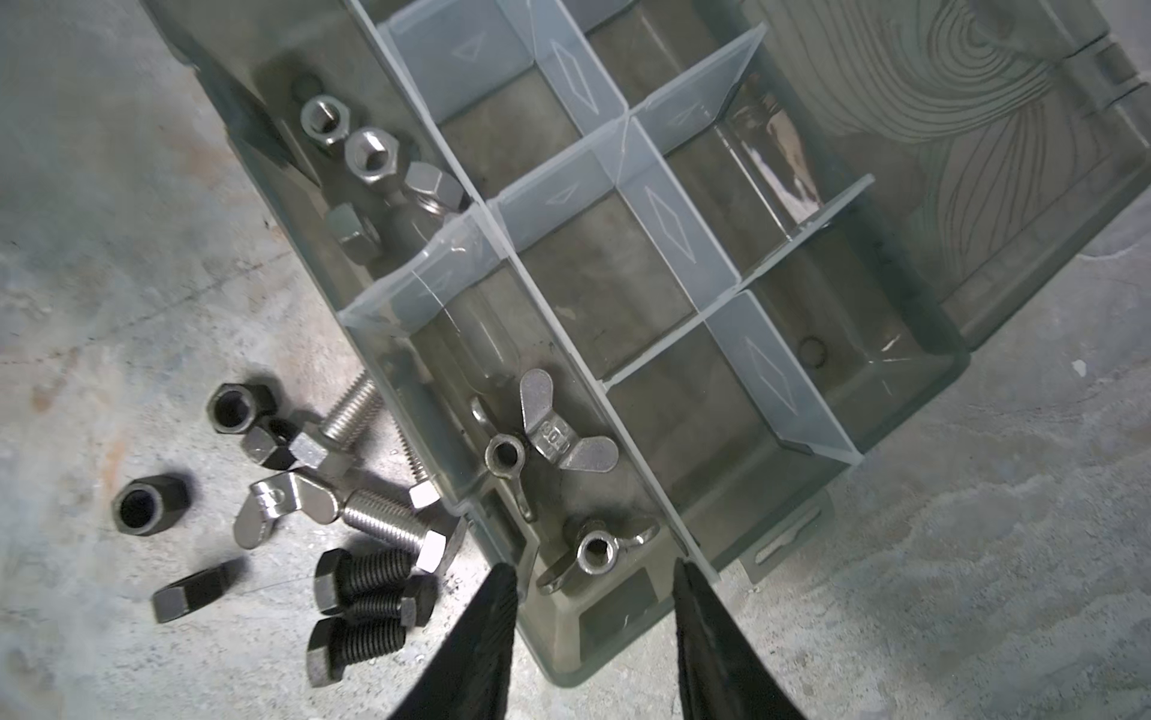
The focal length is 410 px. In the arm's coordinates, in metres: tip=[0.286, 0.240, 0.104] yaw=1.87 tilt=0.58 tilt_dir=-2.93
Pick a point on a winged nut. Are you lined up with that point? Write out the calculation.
Winged nut: at (595, 552)
Where the gripper would land: (572, 493)
Error right in the image ≈ 0.009 m
Error up in the image ≈ -0.021 m
Image right, in the arm's axes = (cos(yaw), sin(yaw)) = (cos(1.87), sin(1.87)) = (-0.295, 0.956)
Image up, in the arm's axes = (-sin(yaw), cos(yaw)) = (-0.956, -0.295)
Move = error right * image right + error up * image up = 0.009 * (-0.295, 0.956) + (-0.021) * (-0.956, -0.295) = (0.017, 0.015) m
Goal = tip + move = (0.286, 0.240) + (0.017, 0.015) = (0.303, 0.255) m
Distance to move = sqrt(0.017^2 + 0.015^2) = 0.023 m
Lined up (within 0.02 m)? 0.023 >= 0.02, so no
